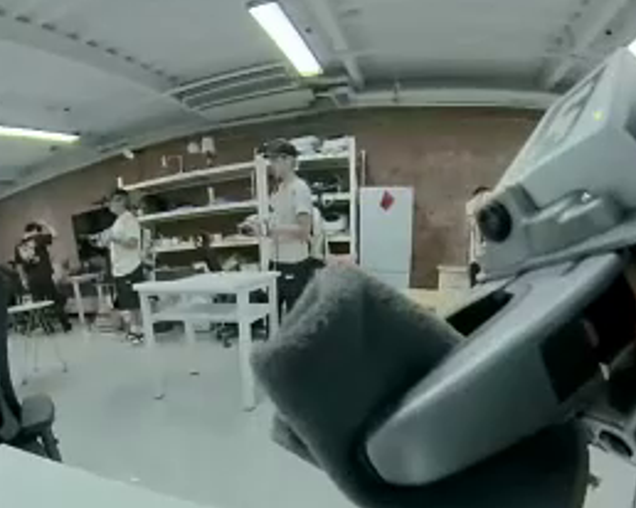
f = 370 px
What is the direct line distance between the surface at [72, 134] and the surface at [454, 193] (metres)?
Answer: 4.46
What is the direct line distance between the surface at [33, 371] and the surface at [72, 114] (metres)?
Answer: 3.24
What is the direct line distance between the surface at [107, 334] and the surface at [454, 284] (metres)?
Answer: 4.00
camera to the surface at [560, 178] distance pls
(Unit: metres)
Answer: 0.15
Which one is farther, camera-wise: the surface at [33, 371] or the surface at [72, 134]?
Answer: surface at [72, 134]
I want to know how far the surface at [454, 284] is from the camera. (Unit: metres)
Answer: 3.96
Guess how far the surface at [454, 193] is from the lens. (Unit: metres)
Answer: 4.45
